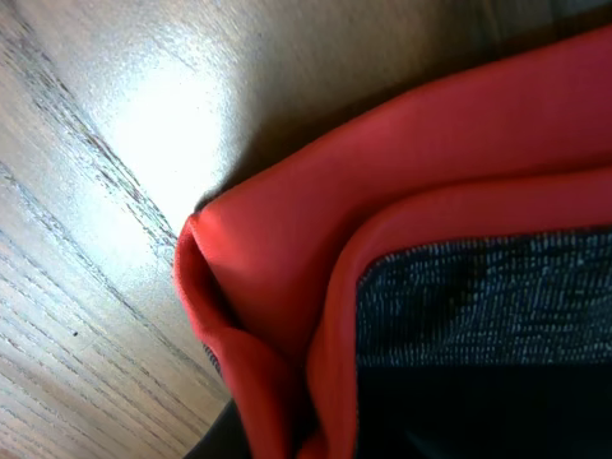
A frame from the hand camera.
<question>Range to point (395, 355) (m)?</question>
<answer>~0.089 m</answer>
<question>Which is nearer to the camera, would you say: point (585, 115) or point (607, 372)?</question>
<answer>point (585, 115)</answer>
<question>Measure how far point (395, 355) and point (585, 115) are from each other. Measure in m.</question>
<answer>~0.057 m</answer>
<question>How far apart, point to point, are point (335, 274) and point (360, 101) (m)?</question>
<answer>~0.029 m</answer>
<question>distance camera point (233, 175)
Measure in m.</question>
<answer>~0.074 m</answer>
